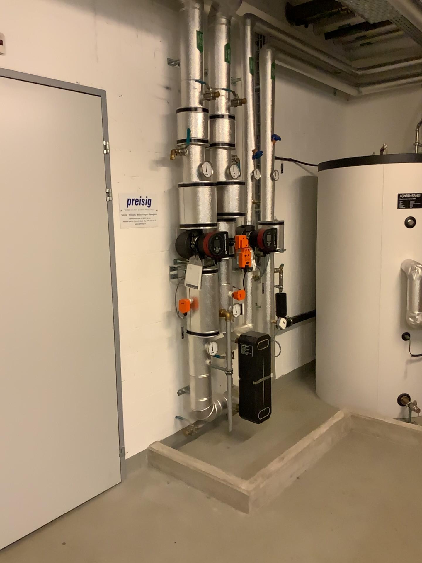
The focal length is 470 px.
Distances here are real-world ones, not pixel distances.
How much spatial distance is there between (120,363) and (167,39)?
1.96 meters

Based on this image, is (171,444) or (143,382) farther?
(171,444)

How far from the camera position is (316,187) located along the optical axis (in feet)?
12.7

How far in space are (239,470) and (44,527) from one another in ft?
3.74

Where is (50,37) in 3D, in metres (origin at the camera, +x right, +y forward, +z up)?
(-0.77, 2.28, 1.15)

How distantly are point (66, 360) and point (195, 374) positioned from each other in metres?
1.07

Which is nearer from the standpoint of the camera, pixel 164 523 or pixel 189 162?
pixel 164 523

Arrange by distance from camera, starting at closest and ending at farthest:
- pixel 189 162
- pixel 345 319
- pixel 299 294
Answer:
pixel 189 162, pixel 345 319, pixel 299 294

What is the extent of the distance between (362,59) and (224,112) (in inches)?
80.0

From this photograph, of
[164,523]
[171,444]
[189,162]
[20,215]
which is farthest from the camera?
[171,444]

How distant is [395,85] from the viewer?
4.52m

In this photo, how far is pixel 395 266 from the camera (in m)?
3.42

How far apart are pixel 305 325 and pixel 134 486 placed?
2209 mm

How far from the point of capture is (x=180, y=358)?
318 centimetres

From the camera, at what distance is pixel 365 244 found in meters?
3.47

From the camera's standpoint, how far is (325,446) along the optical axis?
3.07 meters

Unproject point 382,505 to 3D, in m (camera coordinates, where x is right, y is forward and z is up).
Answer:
(0.92, 2.51, -1.23)

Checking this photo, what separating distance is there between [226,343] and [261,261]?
2.23 ft

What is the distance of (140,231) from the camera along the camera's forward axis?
2824mm

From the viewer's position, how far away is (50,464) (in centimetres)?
242

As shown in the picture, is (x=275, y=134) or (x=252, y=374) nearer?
(x=252, y=374)

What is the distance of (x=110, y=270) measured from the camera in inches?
103

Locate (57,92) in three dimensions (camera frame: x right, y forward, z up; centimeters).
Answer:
(-75, 231, 90)
